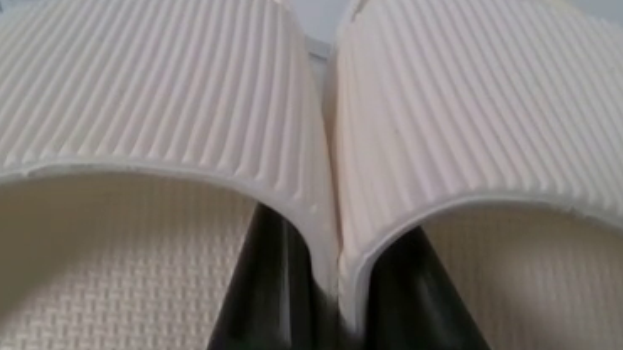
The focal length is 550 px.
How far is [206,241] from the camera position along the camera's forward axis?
0.138 meters

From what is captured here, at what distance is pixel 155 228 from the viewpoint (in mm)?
140

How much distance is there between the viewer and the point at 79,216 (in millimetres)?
141

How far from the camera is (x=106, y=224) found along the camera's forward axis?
0.462 feet

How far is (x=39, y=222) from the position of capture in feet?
0.446

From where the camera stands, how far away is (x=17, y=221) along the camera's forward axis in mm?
133

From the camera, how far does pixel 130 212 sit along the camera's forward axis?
0.143 metres

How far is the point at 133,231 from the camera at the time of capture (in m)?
0.140
